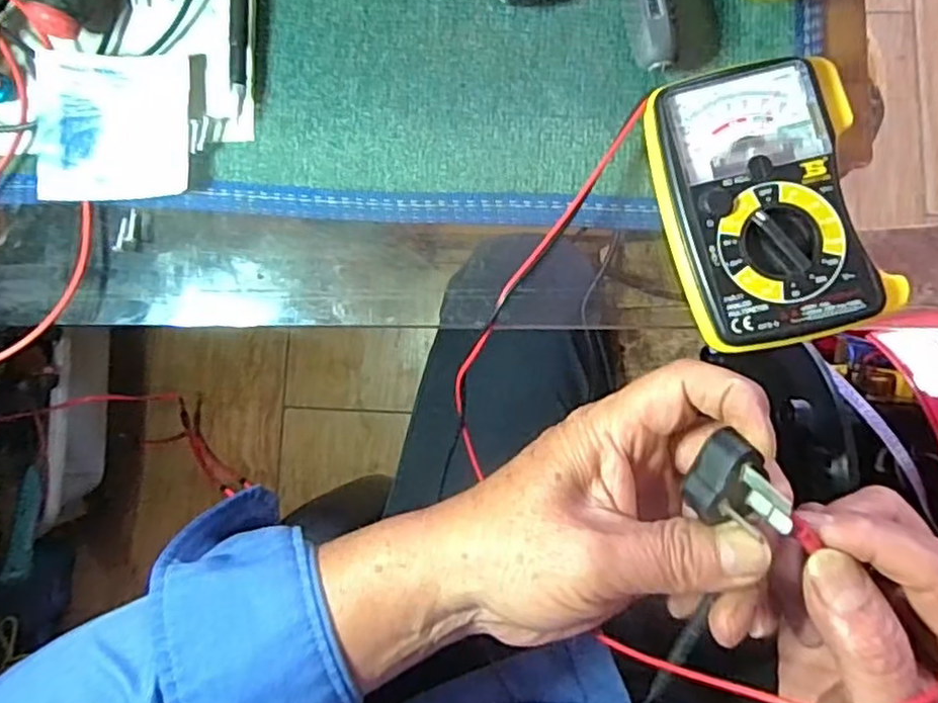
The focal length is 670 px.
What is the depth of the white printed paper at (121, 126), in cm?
32.2
